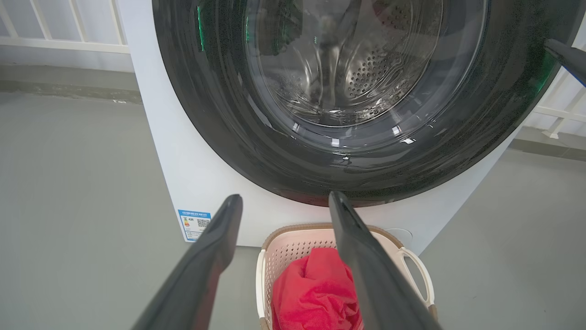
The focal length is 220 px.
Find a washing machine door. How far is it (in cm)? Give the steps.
Pixel: (219, 114)
Edges: (181, 103), (536, 103)
Size in the image = 536 − 181 = 355 px
True size ≈ 43.8 cm
Depth = focal length × true size ÷ size in the image = 220 × 43.8 ÷ 355 = 27.1 cm
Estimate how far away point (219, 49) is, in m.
0.253
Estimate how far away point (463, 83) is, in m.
0.279
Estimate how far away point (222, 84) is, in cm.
27.2
